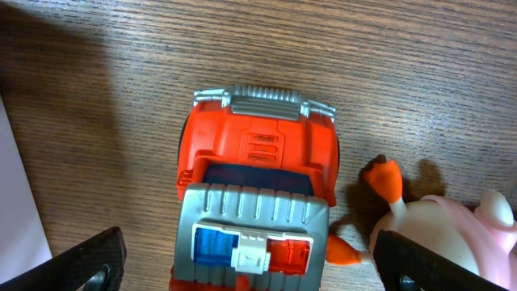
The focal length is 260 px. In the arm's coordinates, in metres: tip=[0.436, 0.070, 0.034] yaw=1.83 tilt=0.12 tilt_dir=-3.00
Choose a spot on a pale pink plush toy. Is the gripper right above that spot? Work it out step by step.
Pale pink plush toy: at (471, 238)
Going straight down, the gripper lands at: (255, 184)
Error right in the image ≈ 0.087 m
Error up in the image ≈ -0.005 m
Image right, in the arm's axes = (cos(yaw), sin(yaw)) = (cos(1.83), sin(1.83)) = (-0.256, 0.967)
Image up, in the arm's axes = (-sin(yaw), cos(yaw)) = (-0.967, -0.256)
Move = error right * image right + error up * image up = 0.087 * (-0.256, 0.967) + (-0.005) * (-0.967, -0.256) = (-0.017, 0.085) m
Goal = tip + move = (0.436, 0.070) + (-0.017, 0.085) = (0.419, 0.155) m
Distance to move = sqrt((-0.017)^2 + 0.085^2) = 0.087 m
Lined up (within 0.02 m)? 0.087 >= 0.02, so no
